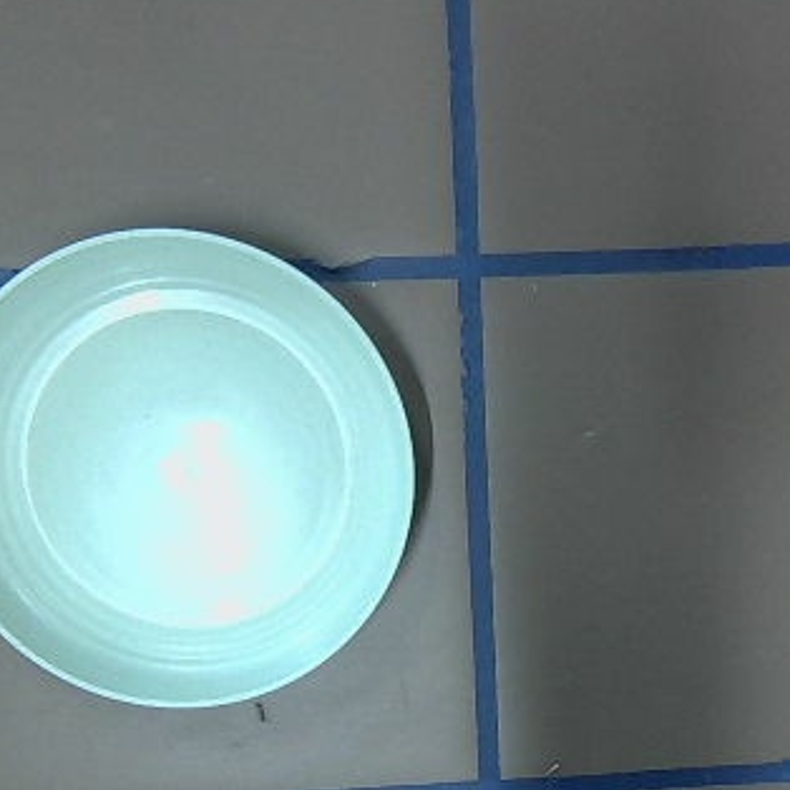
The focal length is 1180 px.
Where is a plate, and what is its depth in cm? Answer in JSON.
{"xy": [169, 446], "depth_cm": 49.8}
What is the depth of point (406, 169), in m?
0.49
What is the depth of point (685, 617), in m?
0.54
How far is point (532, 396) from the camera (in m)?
0.51
